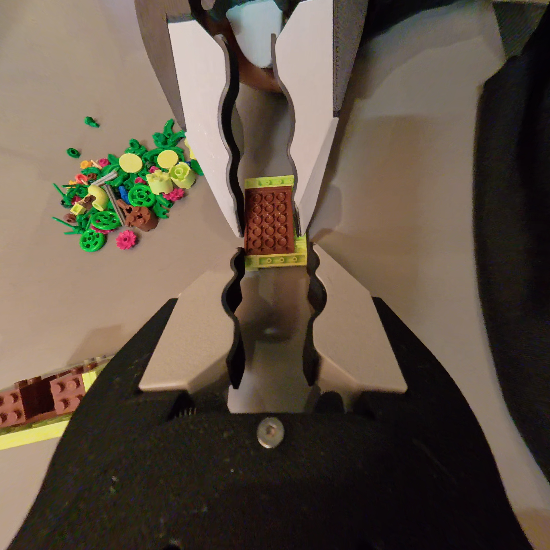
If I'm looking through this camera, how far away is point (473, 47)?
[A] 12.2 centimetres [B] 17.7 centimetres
B
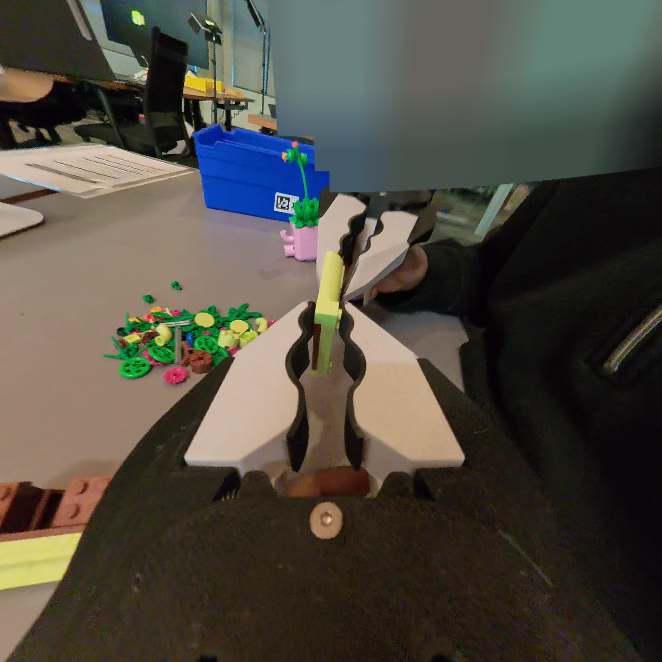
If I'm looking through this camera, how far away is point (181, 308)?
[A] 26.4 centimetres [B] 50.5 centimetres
A
